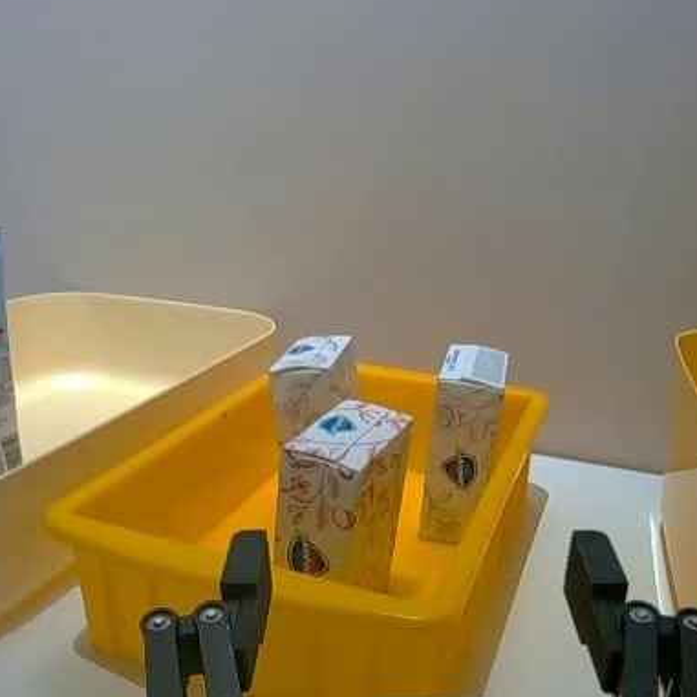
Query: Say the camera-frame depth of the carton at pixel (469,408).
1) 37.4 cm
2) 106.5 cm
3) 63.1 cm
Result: 1) 37.4 cm
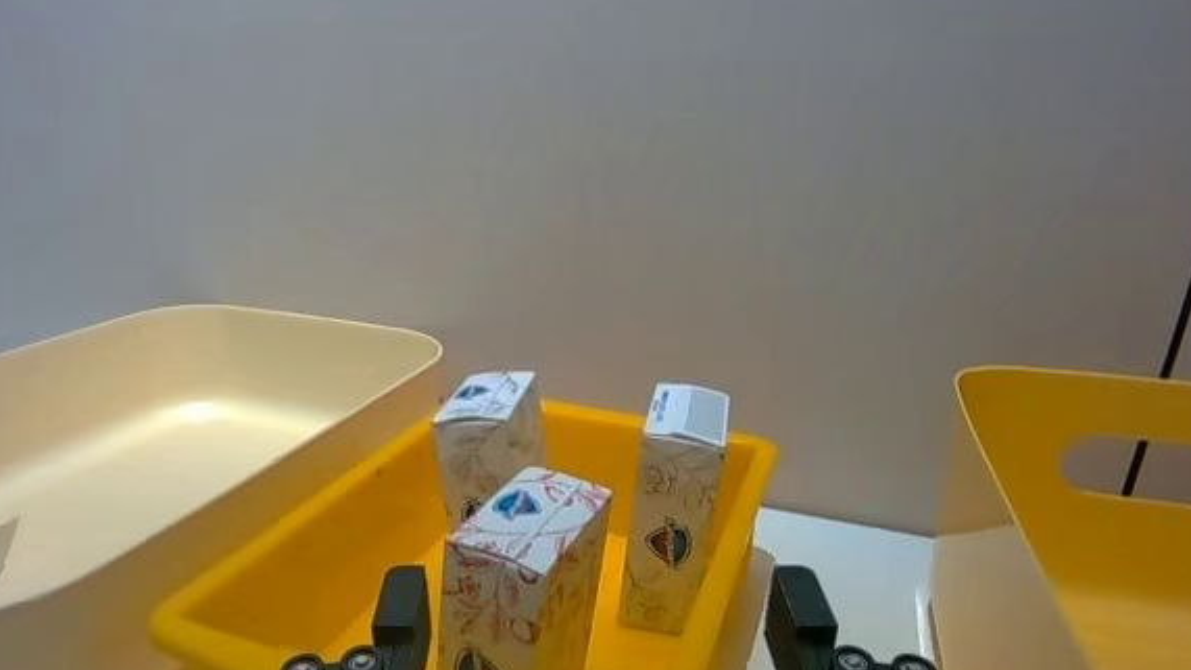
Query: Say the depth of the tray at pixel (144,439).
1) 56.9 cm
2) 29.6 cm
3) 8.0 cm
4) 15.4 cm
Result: 1) 56.9 cm
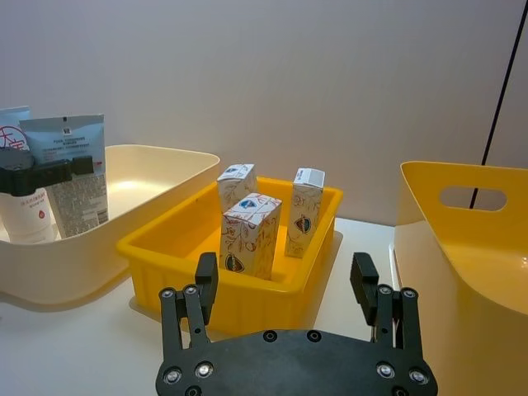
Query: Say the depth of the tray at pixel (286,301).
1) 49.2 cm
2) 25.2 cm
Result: 2) 25.2 cm
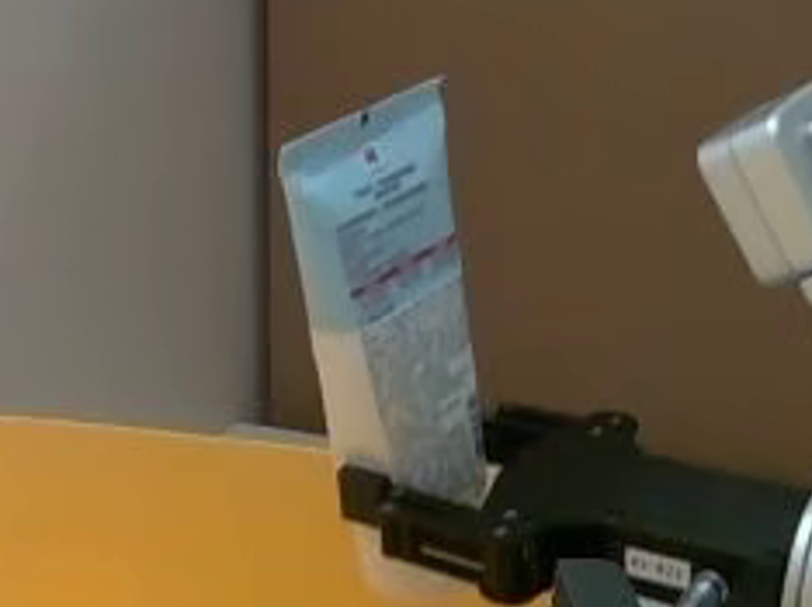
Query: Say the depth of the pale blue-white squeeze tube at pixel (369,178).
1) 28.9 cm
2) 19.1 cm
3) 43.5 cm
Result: 3) 43.5 cm
